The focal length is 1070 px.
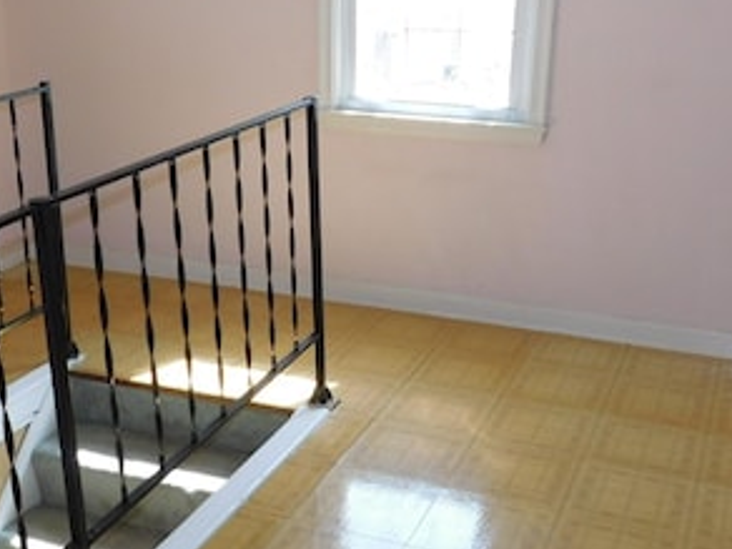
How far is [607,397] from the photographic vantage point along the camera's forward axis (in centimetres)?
387

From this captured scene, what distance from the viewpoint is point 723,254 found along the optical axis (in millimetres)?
4161

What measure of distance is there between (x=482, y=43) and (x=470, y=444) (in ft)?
5.55

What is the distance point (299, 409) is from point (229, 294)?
125 centimetres

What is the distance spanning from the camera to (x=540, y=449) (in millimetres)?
3475

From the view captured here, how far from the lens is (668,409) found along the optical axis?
3781 millimetres

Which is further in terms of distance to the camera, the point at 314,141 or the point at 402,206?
the point at 402,206

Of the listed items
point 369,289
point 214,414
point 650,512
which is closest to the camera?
point 650,512

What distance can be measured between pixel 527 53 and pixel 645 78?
0.45 metres

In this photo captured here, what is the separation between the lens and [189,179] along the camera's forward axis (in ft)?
16.1

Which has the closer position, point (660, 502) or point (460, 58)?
point (660, 502)

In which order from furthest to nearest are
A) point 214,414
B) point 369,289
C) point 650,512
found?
point 369,289, point 214,414, point 650,512

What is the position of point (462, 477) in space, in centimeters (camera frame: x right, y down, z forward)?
(29, 62, 329)

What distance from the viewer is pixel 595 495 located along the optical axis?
3203 mm

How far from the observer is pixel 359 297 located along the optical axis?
15.6 feet

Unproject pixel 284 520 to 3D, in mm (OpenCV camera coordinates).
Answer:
(-234, 702, 3030)

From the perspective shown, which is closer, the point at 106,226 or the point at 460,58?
the point at 460,58

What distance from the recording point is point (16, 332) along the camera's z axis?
4470 millimetres

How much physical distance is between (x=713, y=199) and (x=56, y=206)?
2.74 m

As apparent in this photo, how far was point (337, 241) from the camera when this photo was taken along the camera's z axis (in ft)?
15.6

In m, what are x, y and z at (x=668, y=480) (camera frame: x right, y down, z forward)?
(0.91, 0.62, 3.30)

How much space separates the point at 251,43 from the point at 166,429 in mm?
1691

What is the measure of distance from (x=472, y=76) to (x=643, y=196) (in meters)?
0.82
